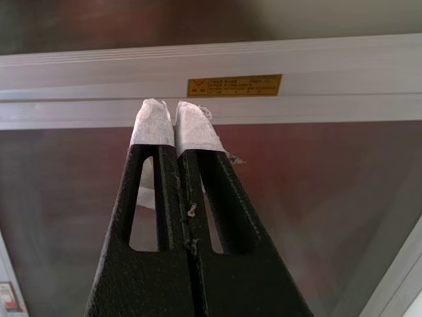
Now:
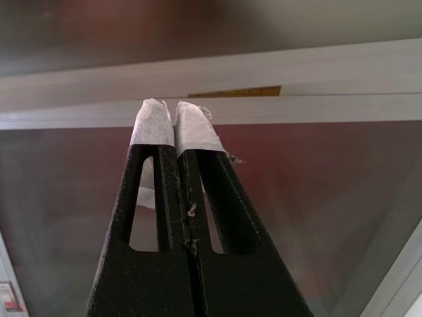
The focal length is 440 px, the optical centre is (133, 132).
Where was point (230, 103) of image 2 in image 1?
[229, 103]
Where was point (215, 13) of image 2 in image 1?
[214, 13]
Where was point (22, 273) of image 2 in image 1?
[22, 273]
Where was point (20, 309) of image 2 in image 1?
[20, 309]
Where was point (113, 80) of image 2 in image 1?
[113, 80]
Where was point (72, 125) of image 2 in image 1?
[72, 125]
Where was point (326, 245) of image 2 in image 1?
[325, 245]
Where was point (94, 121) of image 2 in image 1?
[94, 121]
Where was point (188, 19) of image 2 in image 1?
[188, 19]
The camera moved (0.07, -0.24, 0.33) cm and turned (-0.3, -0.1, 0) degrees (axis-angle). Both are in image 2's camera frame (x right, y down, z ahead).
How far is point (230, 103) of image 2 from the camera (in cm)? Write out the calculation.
Same point in image 1: (229, 103)
Lens distortion: small
With the camera's turn undone = (229, 103) rotated by (0.3, 0.1, 0) degrees = (230, 101)
Disparity in y = 101 - 103 = -2 px, too small to triangulate
Depth ≈ 43.6 cm
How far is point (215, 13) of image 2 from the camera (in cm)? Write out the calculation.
Same point in image 1: (214, 13)
Lens distortion: small
With the camera's turn undone = (214, 13) rotated by (0.3, 0.1, 0) degrees = (215, 10)
Disparity in y = 10 - 13 = -3 px, too small to triangulate
Depth ≈ 37.9 cm
